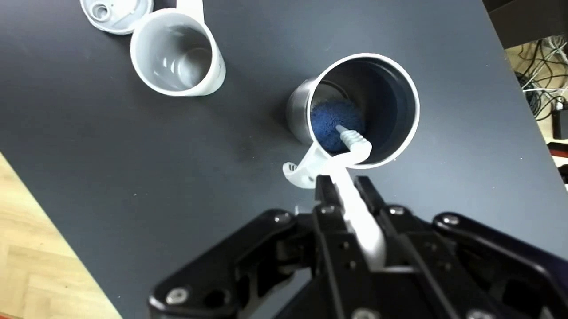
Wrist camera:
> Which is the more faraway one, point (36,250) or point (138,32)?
My answer is point (36,250).
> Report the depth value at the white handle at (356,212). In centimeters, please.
Depth: 13.6 centimeters.
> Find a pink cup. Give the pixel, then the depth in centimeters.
I'd need a view that shows the pink cup, and this one doesn't.
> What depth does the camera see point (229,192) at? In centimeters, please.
Close to 48.0 centimeters.
